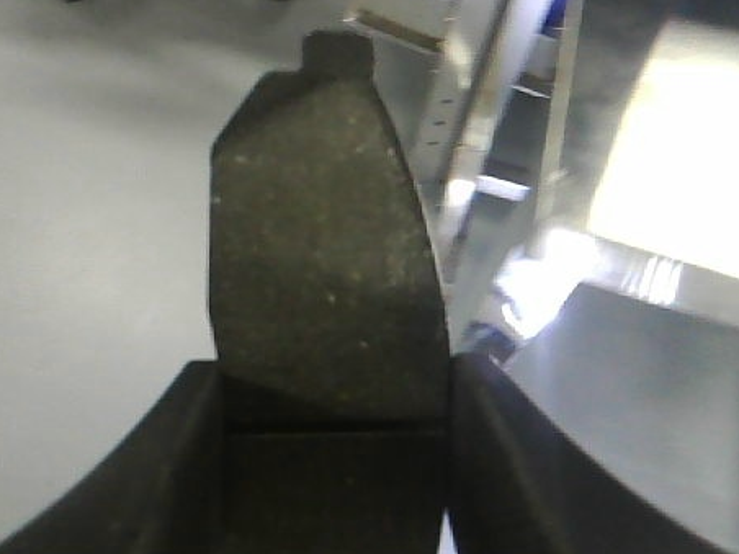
- Tell me how far into the scene point (x=118, y=278) sits, measured from the camera. I need it in cm. A rough figure will do.
= 117
- I need to know: is point (x=394, y=317) over 30 centimeters from the camera? Reply YES or NO.
= NO.
- Along the viewing direction, how far away is point (x=589, y=463) in cm? A rough figure will do.
= 9
